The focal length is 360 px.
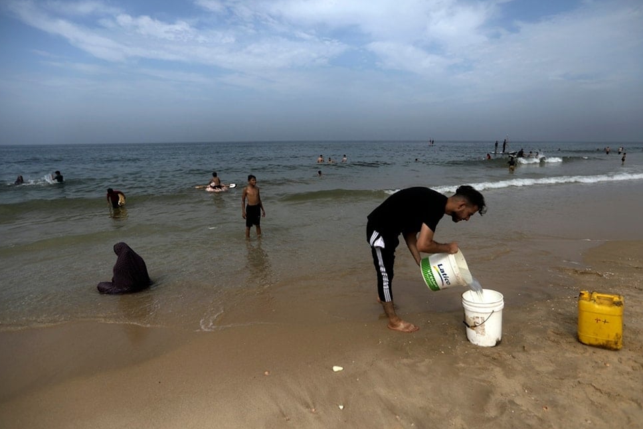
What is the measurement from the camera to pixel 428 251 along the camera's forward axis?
3.47 metres

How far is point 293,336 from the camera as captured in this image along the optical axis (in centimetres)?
394

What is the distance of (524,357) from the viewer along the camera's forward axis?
3.30m

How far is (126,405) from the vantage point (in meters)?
2.94

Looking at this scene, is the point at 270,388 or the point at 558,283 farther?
the point at 558,283

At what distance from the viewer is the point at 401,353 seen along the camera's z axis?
348 cm

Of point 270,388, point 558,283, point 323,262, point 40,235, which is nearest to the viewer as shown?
point 270,388

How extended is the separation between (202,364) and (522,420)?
2734mm

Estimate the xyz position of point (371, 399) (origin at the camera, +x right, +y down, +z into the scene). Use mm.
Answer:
(402, 1484, 2870)

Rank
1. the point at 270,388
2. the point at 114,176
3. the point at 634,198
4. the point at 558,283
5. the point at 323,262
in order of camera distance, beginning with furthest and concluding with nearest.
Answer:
the point at 114,176, the point at 634,198, the point at 323,262, the point at 558,283, the point at 270,388

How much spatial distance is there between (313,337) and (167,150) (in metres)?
72.4

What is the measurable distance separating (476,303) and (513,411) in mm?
951

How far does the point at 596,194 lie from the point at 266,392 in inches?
624

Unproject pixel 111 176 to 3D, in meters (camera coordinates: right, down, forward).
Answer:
(-14.85, -2.70, 25.42)

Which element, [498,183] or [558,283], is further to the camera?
[498,183]

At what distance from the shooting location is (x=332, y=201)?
14024 mm

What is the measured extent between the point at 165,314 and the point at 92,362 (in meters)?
1.12

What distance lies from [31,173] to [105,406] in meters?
34.1

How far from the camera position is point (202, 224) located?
10.3m

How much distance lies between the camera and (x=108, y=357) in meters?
3.67

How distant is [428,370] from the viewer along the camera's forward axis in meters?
3.18

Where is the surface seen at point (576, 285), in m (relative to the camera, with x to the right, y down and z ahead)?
(3.60, 1.01, 5.06)

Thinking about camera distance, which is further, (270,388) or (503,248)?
(503,248)
